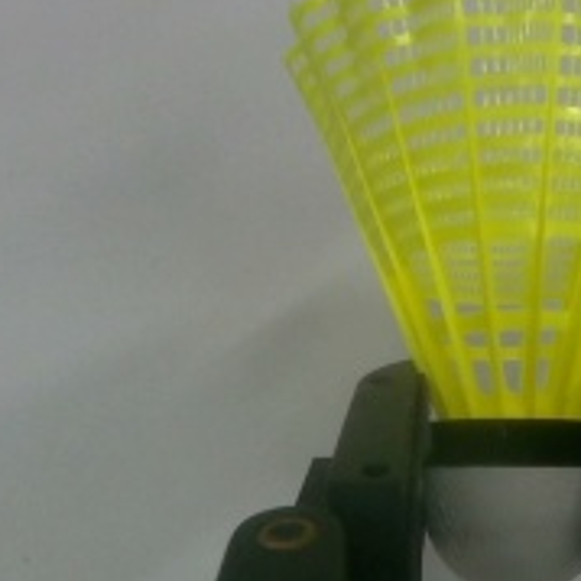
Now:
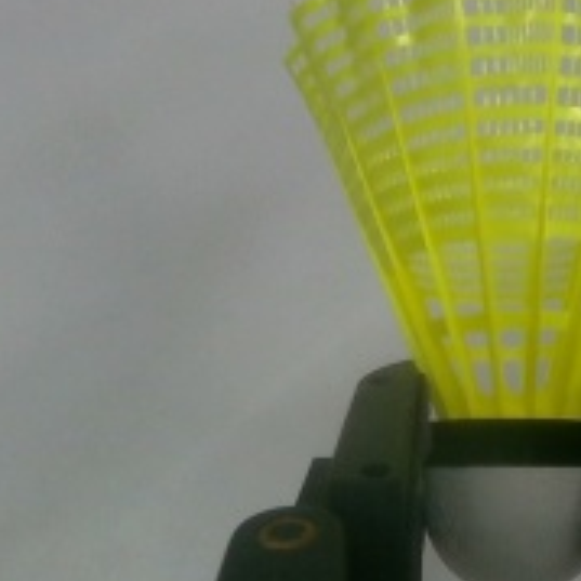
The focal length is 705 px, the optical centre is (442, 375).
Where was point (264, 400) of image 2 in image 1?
[174, 542]
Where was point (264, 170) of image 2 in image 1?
[201, 227]
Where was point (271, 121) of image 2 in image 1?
[215, 164]
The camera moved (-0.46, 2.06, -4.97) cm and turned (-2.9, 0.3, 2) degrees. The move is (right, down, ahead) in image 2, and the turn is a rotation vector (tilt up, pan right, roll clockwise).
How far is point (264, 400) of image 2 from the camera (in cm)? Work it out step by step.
Match in image 1: (174, 542)
Lens distortion: small
Corrected for the turn = (174, 542) rotated by (2.9, -0.3, -2) degrees = (178, 514)
Disparity in y = 514 - 400 = 114 px
Pixels from centre = 514 - 375 = 139 px
Depth = (focal length * move down - pixels from centre * move ahead) / disparity = (705 * 2.06 - 139 * (-4.97)) / 114 = (1452.3 - (-690.83)) / 114 = 2143.13 / 114 = 18.8 cm
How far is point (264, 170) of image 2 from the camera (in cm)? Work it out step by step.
Match in image 1: (201, 227)
Lens distortion: small
Corrected for the turn = (201, 227) rotated by (2.9, -0.3, -2) degrees = (188, 198)
Disparity in x = 188 - 264 = -76 px
Pixels from centre = 188 - 442 = -254 px
Depth = (focal length * move right - pixels from centre * move ahead) / disparity = (705 * (-0.46) - (-254) * (-4.97)) / (-76) = (-324.3 - 1262.38) / (-76) = -1586.68 / (-76) = 20.9 cm
